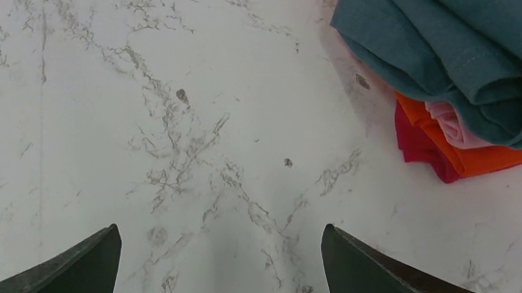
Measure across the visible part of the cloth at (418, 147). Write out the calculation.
True size: about 1.9 cm
Edge pixels: (404, 160), (429, 139)
Apparent size = sqrt((429 - 404)^2 + (160 - 139)^2) = 33 px
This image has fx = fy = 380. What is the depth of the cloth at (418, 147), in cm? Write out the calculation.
Depth = focal length * true size / apparent size = 380 * 1.9 / 33 = 21.9 cm
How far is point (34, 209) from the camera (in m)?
0.26
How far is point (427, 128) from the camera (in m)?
0.22
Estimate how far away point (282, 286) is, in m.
0.22
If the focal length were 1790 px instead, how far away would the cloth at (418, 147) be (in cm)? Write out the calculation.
Depth = focal length * true size / apparent size = 1790 * 1.9 / 33 = 103.1 cm
